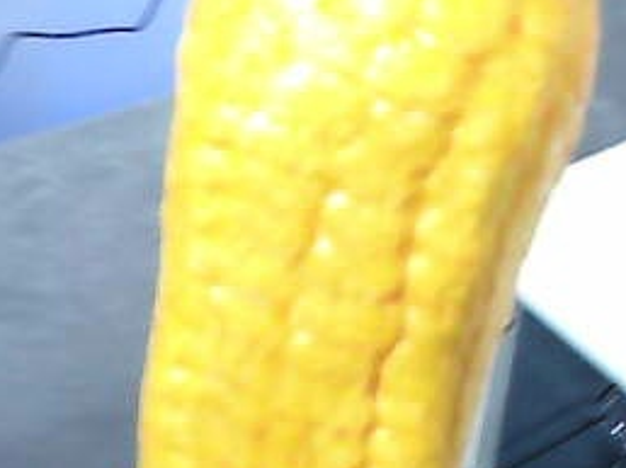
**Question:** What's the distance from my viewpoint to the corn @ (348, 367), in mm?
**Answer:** 92 millimetres

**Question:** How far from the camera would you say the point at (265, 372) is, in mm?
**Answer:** 93 millimetres

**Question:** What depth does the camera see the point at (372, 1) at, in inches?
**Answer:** 3.5 inches

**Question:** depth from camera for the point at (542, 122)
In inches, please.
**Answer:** 3.6 inches

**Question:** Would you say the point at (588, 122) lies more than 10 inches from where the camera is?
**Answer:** yep

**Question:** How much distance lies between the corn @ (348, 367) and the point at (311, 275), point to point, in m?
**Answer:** 0.009 metres

